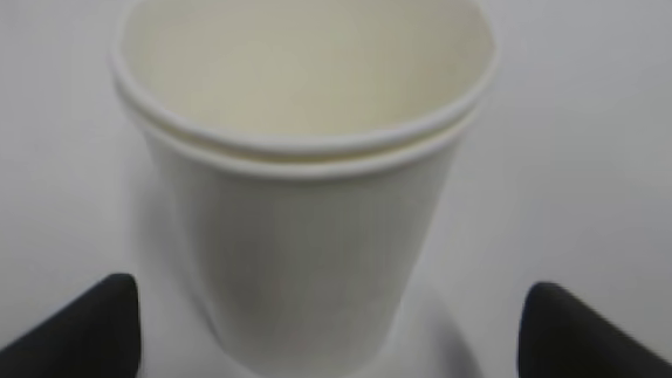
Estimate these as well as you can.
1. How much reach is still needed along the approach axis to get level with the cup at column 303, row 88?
Around 2.0 in to go.
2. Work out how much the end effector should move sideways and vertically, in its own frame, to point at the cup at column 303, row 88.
It's 0.3 in left and 1.3 in up in the gripper's frame.
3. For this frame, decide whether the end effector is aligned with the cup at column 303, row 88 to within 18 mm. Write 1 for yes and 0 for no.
0
